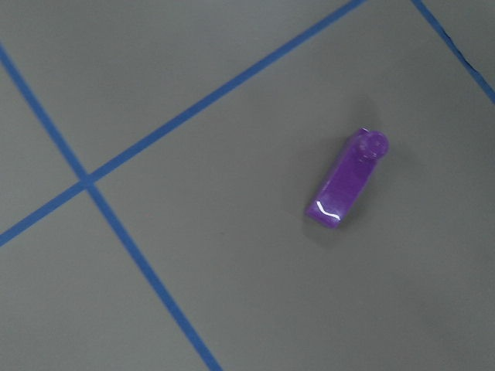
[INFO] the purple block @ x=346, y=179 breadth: 35mm
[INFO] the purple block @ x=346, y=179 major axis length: 99mm
